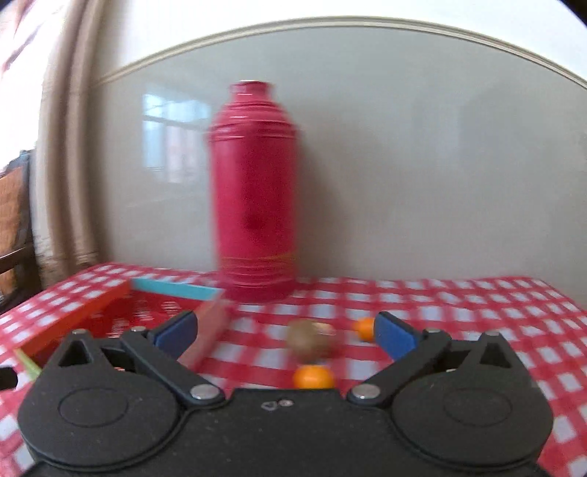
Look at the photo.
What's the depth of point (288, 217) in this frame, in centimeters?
That's 44.6 cm.
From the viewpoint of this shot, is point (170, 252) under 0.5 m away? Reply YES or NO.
NO
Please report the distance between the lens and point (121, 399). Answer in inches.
It's about 1.9 in away.
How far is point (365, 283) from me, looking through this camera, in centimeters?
That's 51.5 cm.
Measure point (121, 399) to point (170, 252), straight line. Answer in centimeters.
Around 66.4 cm.
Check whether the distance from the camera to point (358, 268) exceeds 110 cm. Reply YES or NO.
NO
